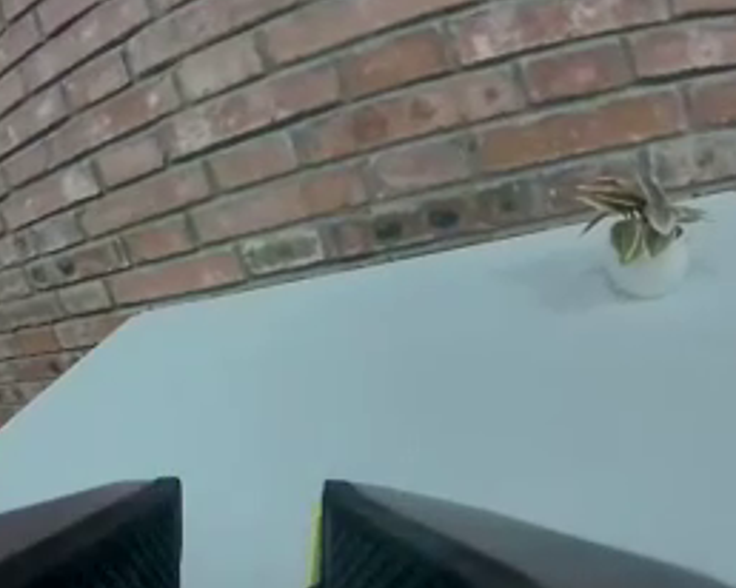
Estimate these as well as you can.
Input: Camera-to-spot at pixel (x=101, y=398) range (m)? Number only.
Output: 0.366
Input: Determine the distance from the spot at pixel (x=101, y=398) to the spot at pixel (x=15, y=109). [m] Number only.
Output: 0.467
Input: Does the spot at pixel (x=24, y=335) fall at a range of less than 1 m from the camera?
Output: Yes
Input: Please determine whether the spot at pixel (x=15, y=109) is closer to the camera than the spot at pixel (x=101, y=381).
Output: No
